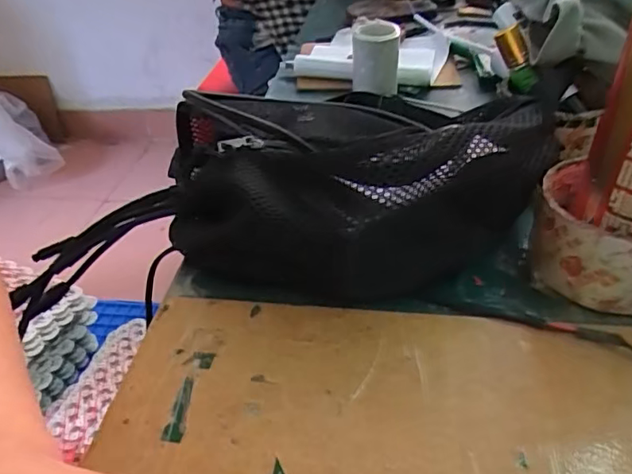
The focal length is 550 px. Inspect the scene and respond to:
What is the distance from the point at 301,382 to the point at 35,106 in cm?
209.1

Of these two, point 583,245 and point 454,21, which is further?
point 454,21

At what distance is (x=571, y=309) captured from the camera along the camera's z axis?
0.958ft

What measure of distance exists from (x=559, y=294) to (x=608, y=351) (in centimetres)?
4.4

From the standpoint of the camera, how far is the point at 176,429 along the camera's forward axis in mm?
249

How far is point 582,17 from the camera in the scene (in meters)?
0.367

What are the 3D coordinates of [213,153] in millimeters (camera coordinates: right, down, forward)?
(-63, -51, 336)

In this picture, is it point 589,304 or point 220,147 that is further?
point 220,147

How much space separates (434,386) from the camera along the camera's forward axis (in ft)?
0.837

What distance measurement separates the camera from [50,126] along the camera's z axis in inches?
80.07

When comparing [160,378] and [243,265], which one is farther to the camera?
[243,265]

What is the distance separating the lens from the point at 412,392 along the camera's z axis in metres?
0.254

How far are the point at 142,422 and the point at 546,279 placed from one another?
222 millimetres

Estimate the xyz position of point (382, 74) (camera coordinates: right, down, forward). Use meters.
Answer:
(0.059, -0.143, 0.484)

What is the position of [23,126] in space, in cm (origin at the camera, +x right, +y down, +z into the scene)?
(-99.2, -37.3, 186.6)

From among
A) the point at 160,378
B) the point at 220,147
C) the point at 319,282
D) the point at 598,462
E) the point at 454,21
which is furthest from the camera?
the point at 454,21

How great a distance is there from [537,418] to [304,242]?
14.0 centimetres

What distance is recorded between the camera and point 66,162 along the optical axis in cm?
192.8

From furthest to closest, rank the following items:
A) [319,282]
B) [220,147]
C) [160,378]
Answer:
[220,147] → [319,282] → [160,378]

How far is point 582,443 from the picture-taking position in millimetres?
229

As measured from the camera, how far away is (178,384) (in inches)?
10.55

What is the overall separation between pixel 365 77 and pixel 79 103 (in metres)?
2.040

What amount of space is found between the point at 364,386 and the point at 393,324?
1.69 inches
